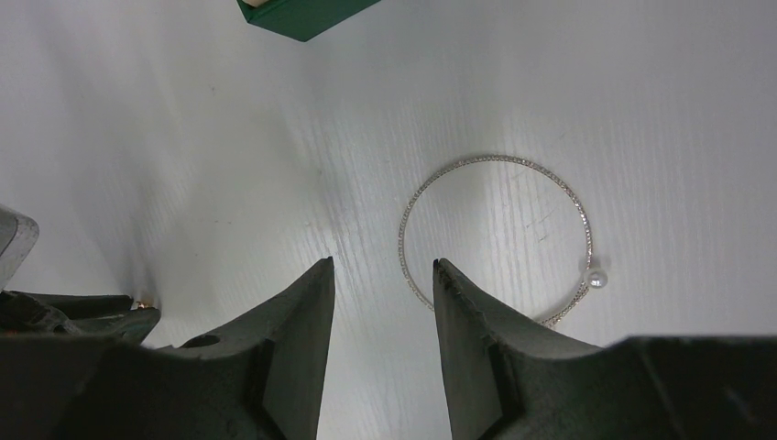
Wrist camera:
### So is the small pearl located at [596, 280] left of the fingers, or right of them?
right

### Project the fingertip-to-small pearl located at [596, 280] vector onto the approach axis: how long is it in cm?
2.9

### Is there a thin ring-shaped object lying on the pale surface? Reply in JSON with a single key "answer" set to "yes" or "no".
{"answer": "yes"}

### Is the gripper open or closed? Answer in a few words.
The gripper is open.

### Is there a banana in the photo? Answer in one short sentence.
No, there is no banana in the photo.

